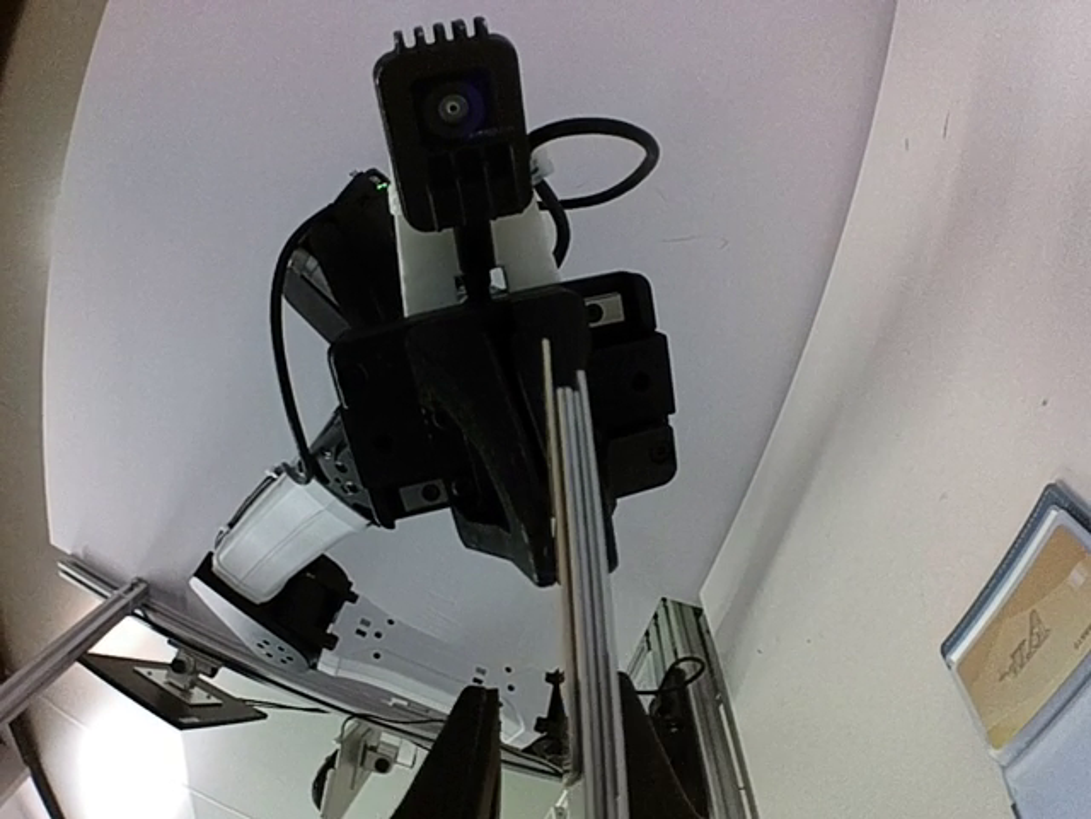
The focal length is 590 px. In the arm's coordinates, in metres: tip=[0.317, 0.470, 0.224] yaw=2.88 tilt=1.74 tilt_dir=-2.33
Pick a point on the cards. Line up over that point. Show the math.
Cards: at (583, 563)
Where the gripper would land: right of the picture
Offset right in the picture ≈ 0.029 m, ignoring height (the point only appears left of the landing spot because of the viewpoint)
Offset up in the picture ≈ -0.004 m
Picture right, in the arm's axes = (cos(yaw), sin(yaw)) = (cos(2.88), sin(2.88)) = (-0.966, 0.259)
Picture up, in the arm's axes = (-sin(yaw), cos(yaw)) = (-0.259, -0.966)
Move = offset right × picture right + offset up × picture up = 0.029 × (-0.966, 0.259) + (-0.004) × (-0.259, -0.966) = (-0.027, 0.011) m
Goal = tip + move = (0.317, 0.470) + (-0.027, 0.011) = (0.290, 0.481) m
Length of the move = √((-0.027)² + 0.011²) = 0.029 m
Lined up before the move (within 0.02 m)? 0.029 ≥ 0.02, so no
